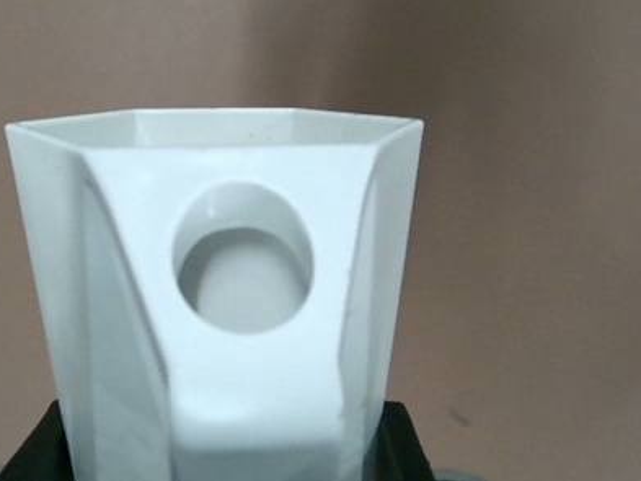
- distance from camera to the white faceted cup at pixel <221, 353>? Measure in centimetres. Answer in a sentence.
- The estimated depth of the white faceted cup at pixel <221, 353> from the camera is 10.3 cm.
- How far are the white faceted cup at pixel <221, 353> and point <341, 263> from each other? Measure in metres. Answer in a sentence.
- The distance of the white faceted cup at pixel <221, 353> from point <341, 263> is about 0.024 m.
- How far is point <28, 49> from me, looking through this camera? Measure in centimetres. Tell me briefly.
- Point <28, 49> sits 45.4 cm from the camera.
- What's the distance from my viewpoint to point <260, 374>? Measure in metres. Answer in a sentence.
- From the viewpoint of this photo, point <260, 374> is 0.104 m away.
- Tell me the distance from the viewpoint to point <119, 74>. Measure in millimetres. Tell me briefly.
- The distance between the lens and point <119, 74> is 465 mm.
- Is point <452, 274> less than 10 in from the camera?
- no
